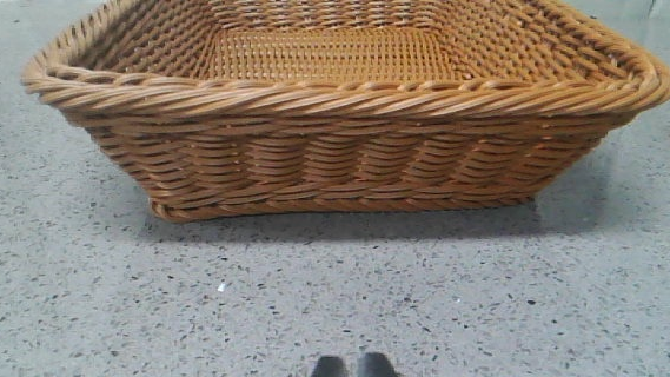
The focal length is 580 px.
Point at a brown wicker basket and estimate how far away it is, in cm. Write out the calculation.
Position in the image: (350, 100)
Edges: (60, 111), (643, 111)
Apparent size = 643 − 60 = 583 px
Real size ≈ 20.7 cm
Depth = focal length × real size / apparent size = 580 × 20.7 / 583 = 20.6 cm
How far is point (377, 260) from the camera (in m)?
0.23
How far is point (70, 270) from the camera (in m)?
0.22
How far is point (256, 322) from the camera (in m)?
0.20
